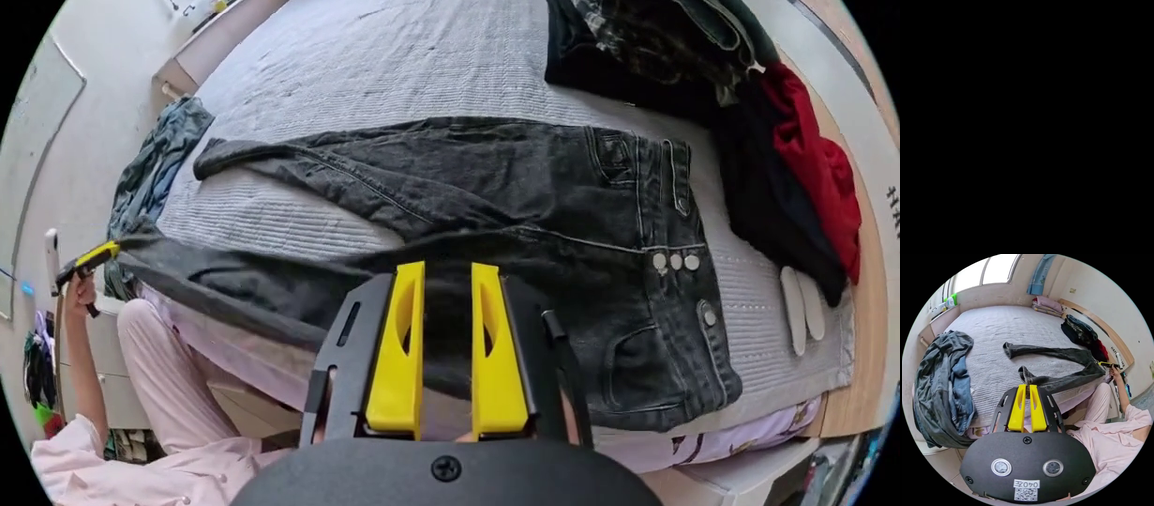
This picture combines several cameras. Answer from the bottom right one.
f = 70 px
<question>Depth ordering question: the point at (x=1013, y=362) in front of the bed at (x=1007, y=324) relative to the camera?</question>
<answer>Yes</answer>
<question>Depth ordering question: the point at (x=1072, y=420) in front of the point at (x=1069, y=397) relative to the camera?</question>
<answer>No</answer>
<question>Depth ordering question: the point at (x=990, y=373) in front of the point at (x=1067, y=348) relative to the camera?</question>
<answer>Yes</answer>
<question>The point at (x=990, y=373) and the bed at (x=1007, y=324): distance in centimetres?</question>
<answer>65.4 cm</answer>
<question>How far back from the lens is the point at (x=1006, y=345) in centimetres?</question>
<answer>42.1 cm</answer>
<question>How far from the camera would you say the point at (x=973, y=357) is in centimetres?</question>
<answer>37.9 cm</answer>
